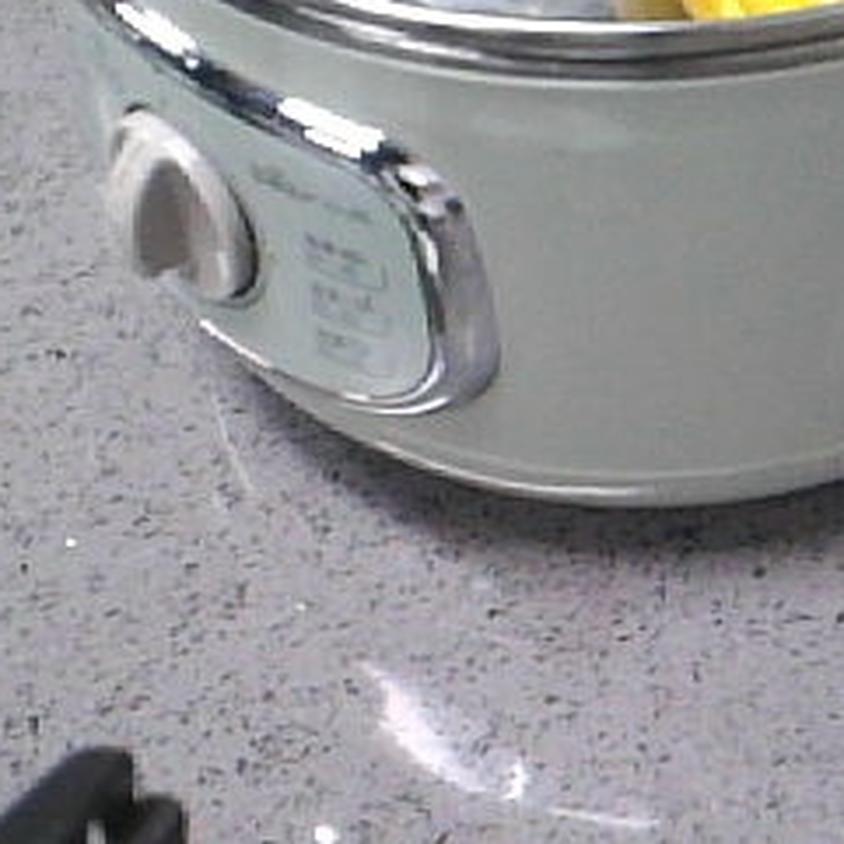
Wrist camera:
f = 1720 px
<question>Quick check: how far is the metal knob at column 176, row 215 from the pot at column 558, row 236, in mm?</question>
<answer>Approximately 79 millimeters</answer>
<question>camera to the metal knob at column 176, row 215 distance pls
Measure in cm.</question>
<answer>Approximately 32.5 centimeters</answer>
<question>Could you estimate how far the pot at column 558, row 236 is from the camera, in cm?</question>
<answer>Approximately 29.3 centimeters</answer>
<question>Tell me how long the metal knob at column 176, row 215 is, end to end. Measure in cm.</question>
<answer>Approximately 3.8 centimeters</answer>
